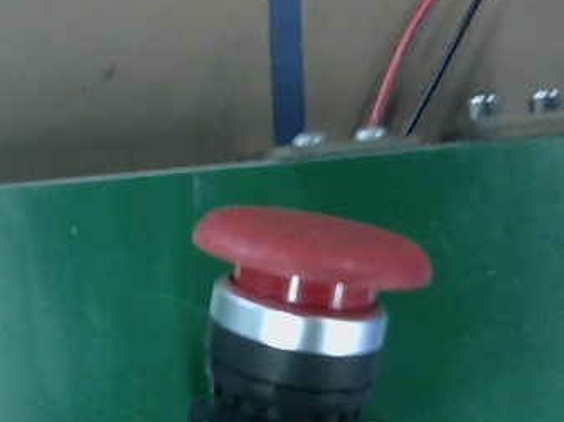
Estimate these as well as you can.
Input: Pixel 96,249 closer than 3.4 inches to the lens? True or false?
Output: false
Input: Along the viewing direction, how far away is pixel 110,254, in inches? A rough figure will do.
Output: 7 inches
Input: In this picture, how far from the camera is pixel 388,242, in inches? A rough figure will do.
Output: 6 inches
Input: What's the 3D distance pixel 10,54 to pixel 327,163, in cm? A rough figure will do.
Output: 12 centimetres
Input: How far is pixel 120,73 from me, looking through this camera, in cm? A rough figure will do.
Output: 24 centimetres
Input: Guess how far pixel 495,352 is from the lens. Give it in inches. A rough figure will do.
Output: 7 inches
